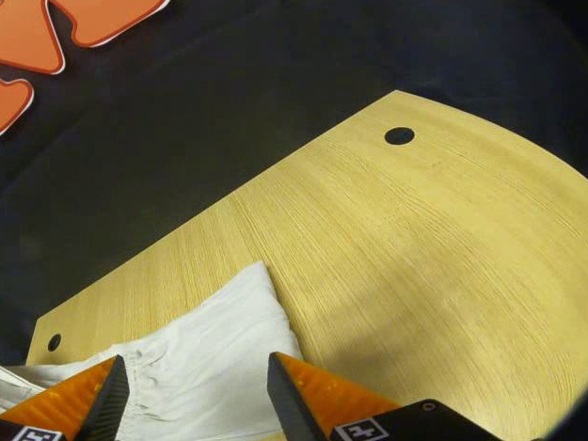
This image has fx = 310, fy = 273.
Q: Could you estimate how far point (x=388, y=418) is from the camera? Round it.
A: Roughly 8cm from the viewpoint.
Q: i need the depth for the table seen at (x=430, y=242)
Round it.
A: It's roughly 31cm from the lens.
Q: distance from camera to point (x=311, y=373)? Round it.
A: Close to 13cm.
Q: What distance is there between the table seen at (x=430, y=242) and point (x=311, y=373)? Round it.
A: The distance is about 24cm.
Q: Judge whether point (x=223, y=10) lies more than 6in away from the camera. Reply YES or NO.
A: YES.
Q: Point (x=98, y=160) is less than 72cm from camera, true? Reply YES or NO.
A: YES.
